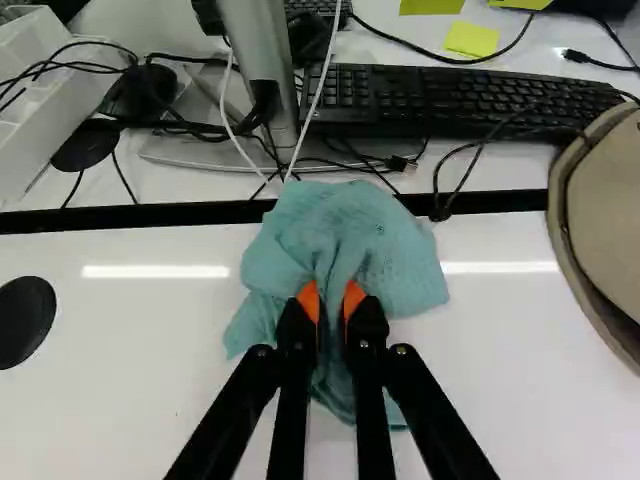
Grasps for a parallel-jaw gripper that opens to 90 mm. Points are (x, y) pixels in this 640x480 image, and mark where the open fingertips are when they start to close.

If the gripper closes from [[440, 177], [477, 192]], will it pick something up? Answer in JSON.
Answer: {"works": true}

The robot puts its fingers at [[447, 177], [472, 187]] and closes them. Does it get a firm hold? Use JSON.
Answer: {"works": true}

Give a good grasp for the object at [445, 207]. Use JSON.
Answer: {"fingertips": [[447, 180], [469, 189]]}

